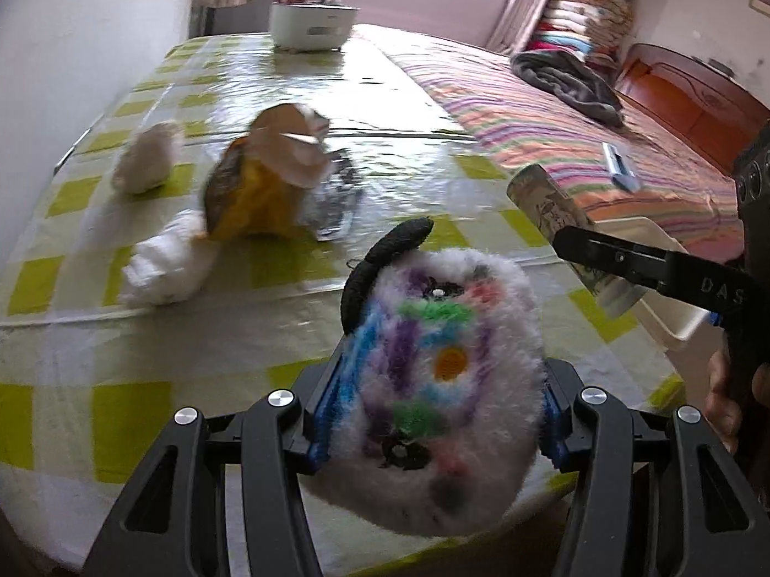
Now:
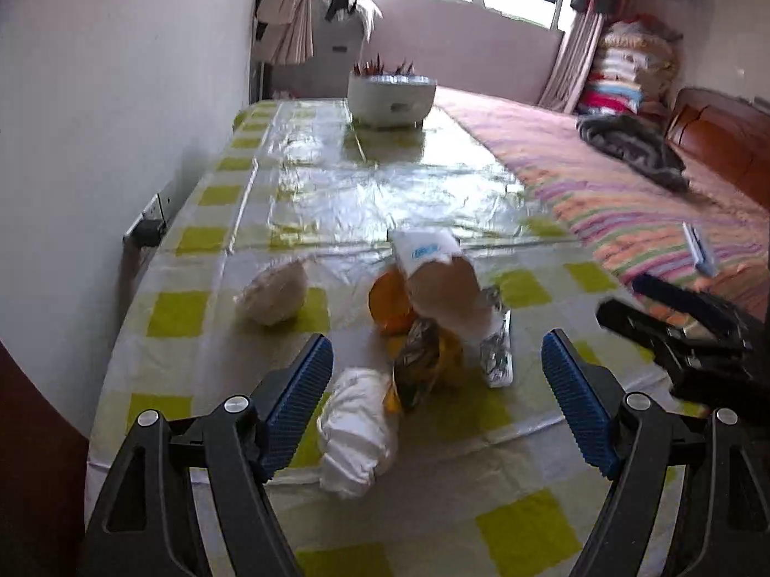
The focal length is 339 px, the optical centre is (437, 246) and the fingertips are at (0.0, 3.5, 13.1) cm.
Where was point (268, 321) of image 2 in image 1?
[138, 189]
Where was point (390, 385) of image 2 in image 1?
[205, 216]
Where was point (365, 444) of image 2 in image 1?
[159, 256]
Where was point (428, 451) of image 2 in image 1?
[238, 294]
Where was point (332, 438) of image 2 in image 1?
[136, 254]
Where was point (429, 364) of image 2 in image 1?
[234, 186]
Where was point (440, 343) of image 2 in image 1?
[248, 170]
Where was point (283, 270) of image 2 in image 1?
[149, 137]
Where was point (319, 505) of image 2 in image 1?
[129, 339]
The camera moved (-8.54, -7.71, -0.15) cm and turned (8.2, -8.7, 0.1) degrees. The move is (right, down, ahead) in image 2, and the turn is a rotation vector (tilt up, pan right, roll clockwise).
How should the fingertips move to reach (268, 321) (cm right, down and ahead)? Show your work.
Same point in image 1: (138, 189)
Lens distortion: too large to triangulate
Estimated depth ≈ 23.5 cm
Right of the camera ≈ -13.1 cm
Down from the camera ≈ 5.8 cm
From the fingertips = (right, down, depth) − fingertips = (-13.1, 5.8, 23.5) − (0.0, 3.5, 13.1) = (-13.1, 2.3, 10.4) cm
Would closing now pinch that exact spot? no
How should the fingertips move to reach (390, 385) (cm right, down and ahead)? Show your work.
Same point in image 1: (205, 216)
Lens distortion: too large to triangulate
Estimated depth ≈ 19.7 cm
Right of the camera ≈ -2.9 cm
Down from the camera ≈ 8.7 cm
From the fingertips = (right, down, depth) − fingertips = (-2.9, 8.7, 19.7) − (0.0, 3.5, 13.1) = (-2.9, 5.2, 6.6) cm
Would closing now pinch that exact spot? no
